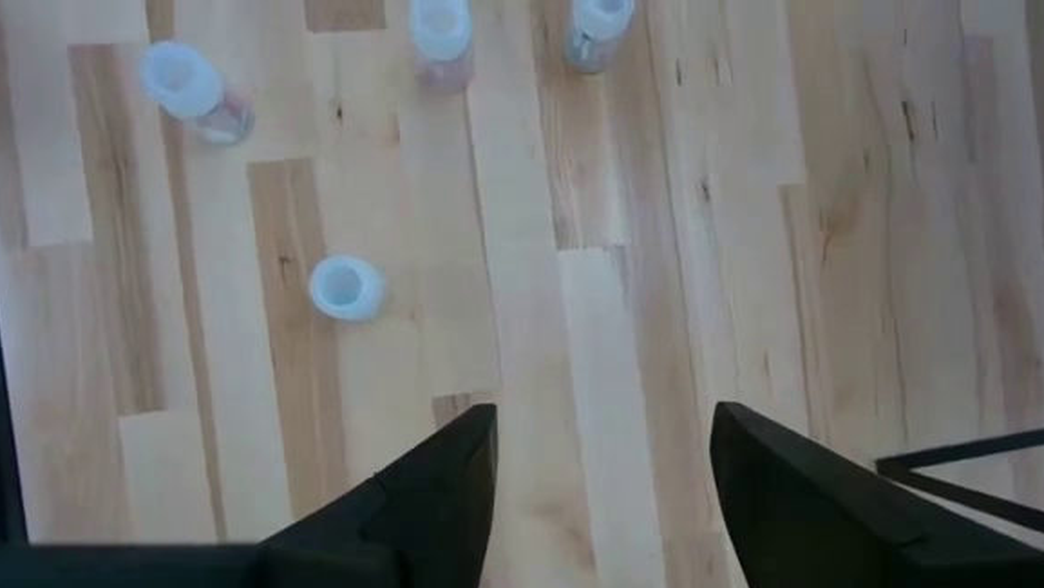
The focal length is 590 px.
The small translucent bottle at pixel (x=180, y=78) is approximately 3.3 cm in width.
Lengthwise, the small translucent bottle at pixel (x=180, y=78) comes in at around 6.5 cm.
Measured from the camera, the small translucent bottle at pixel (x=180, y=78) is 28.7 cm away.
